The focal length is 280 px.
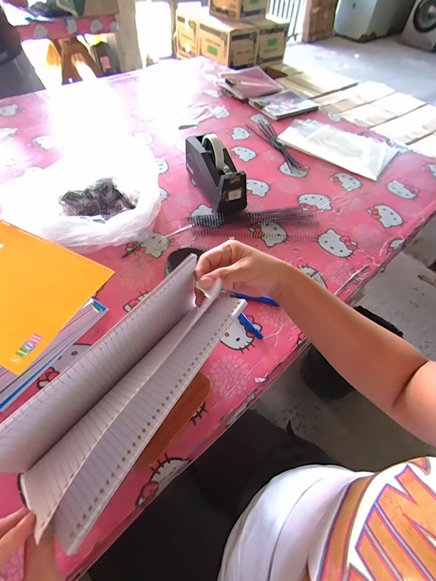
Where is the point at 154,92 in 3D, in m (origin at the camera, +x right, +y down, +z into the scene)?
(-0.256, -0.799, 1.146)

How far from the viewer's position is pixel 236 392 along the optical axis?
43.1 centimetres

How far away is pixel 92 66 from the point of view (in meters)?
1.805

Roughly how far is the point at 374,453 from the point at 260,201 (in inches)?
44.00

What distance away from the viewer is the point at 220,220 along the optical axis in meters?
0.643

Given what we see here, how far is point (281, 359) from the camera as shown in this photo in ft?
1.538

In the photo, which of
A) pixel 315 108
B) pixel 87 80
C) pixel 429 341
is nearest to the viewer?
pixel 315 108

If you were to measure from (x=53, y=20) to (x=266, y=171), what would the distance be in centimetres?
174.9

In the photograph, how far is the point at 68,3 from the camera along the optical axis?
153.3 cm

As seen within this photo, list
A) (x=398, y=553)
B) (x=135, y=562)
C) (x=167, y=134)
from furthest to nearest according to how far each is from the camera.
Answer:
(x=167, y=134)
(x=135, y=562)
(x=398, y=553)

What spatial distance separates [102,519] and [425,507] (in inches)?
13.01

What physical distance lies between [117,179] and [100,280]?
13.25 inches

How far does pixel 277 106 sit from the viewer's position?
100.9cm

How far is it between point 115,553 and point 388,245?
741mm

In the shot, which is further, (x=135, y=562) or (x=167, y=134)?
(x=167, y=134)

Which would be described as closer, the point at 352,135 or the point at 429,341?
the point at 352,135

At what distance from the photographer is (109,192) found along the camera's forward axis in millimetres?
667

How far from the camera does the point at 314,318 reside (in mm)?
359

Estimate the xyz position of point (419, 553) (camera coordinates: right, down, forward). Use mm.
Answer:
(129, 168, 181)

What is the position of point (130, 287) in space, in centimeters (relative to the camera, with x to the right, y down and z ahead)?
(-16.4, -0.6, 52.8)

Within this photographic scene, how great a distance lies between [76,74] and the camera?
1777 mm

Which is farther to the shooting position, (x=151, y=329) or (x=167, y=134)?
(x=167, y=134)

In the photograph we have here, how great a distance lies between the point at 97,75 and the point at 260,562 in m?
2.407
